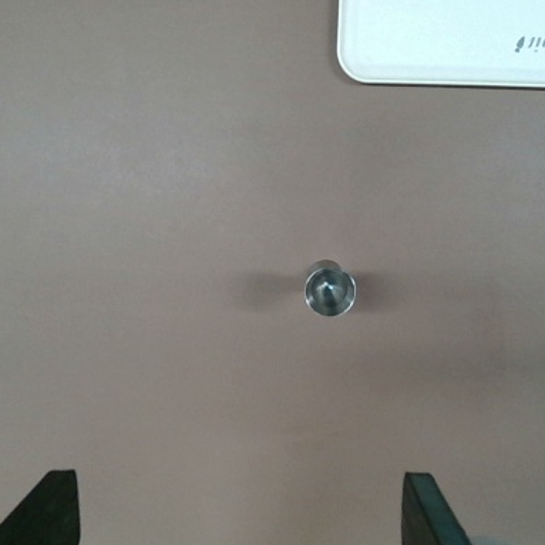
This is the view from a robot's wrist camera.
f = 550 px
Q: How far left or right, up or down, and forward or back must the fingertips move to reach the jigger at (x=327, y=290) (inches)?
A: 2 to the right / 1 up / 14 forward
